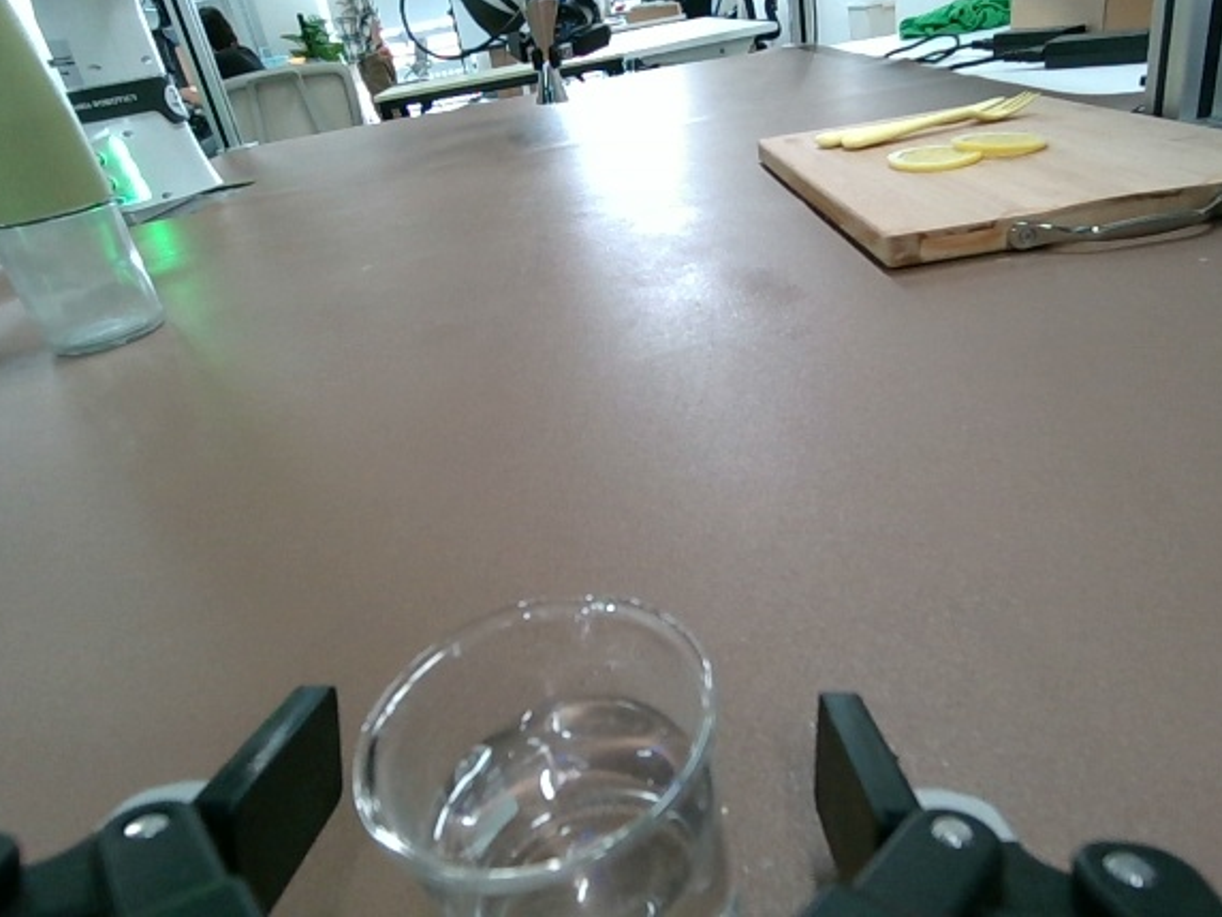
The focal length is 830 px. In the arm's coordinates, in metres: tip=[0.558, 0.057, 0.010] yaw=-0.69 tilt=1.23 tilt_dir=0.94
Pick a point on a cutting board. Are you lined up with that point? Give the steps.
Cutting board: at (1111, 167)
Spot straight below the gripper: (588, 717)
Offset right in the picture ≈ 0.278 m
Offset up in the picture ≈ 0.341 m
Picture right, in the arm's axes = (cos(yaw), sin(yaw)) = (cos(-0.69), sin(-0.69)) = (0.771, -0.637)
Picture up, in the arm's axes = (-sin(yaw), cos(yaw)) = (0.637, 0.771)
Move = offset right * picture right + offset up * picture up = 0.278 * (0.771, -0.637) + 0.341 * (0.637, 0.771) = (0.432, 0.086) m
Goal = tip + move = (0.558, 0.057) + (0.432, 0.086) = (0.990, 0.143) m
Distance to move = sqrt(0.432^2 + 0.086^2) = 0.440 m
Lined up (within 0.02 m)? 0.440 >= 0.02, so no
